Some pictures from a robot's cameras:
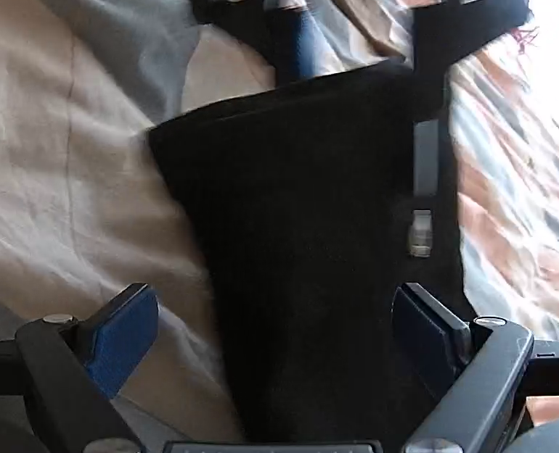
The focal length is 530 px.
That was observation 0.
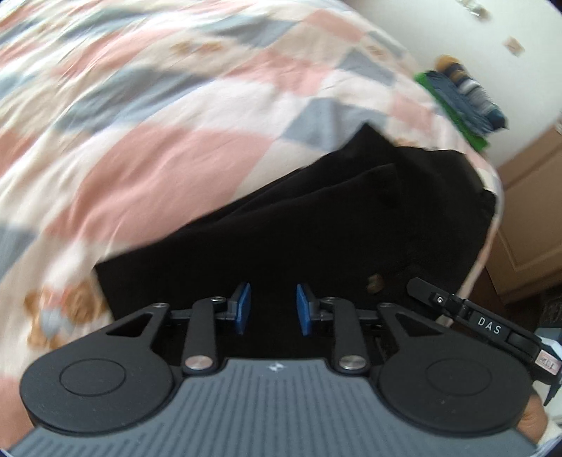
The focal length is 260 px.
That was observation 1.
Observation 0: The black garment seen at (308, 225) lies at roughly 171 millimeters from the camera.
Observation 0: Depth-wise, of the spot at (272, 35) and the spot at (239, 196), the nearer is the spot at (272, 35).
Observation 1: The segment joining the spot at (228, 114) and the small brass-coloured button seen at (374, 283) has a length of 223 millimeters.
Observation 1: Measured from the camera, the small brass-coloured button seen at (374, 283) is 215 millimeters away.
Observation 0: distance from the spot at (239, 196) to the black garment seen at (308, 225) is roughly 24 millimeters
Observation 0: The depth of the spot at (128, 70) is 206 millimeters.
